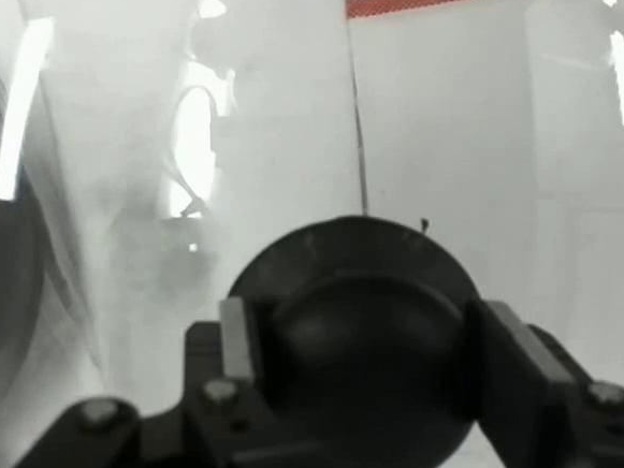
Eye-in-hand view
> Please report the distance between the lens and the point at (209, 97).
0.378 meters
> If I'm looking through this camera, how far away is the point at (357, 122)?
0.382 meters
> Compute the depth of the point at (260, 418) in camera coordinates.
0.118 meters
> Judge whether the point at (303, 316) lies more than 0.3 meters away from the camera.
No
